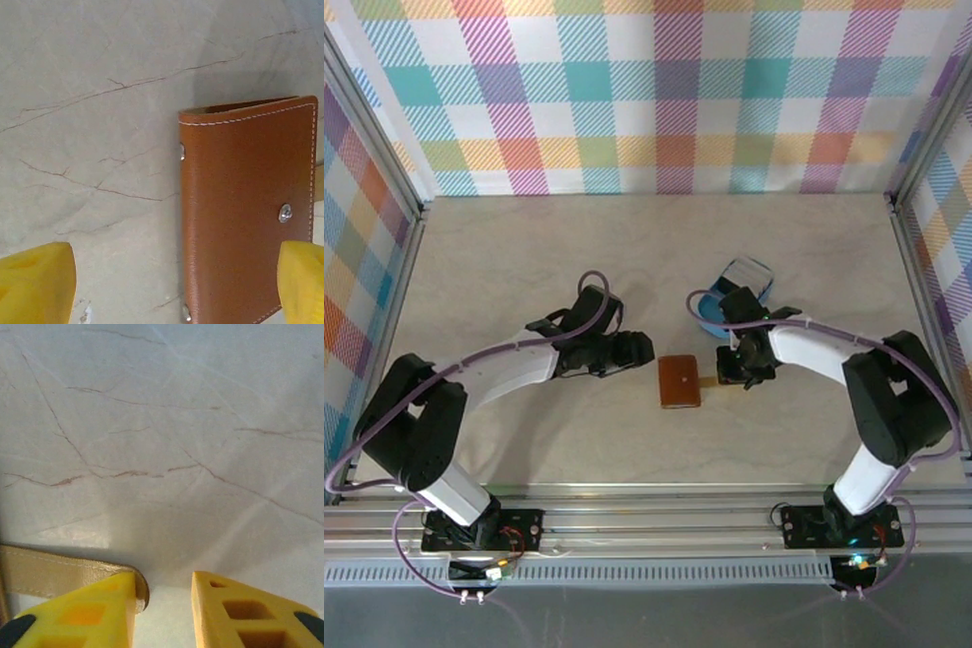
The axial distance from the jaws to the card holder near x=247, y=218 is 6.2 centimeters.
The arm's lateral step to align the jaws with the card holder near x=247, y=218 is 3.2 centimeters right.
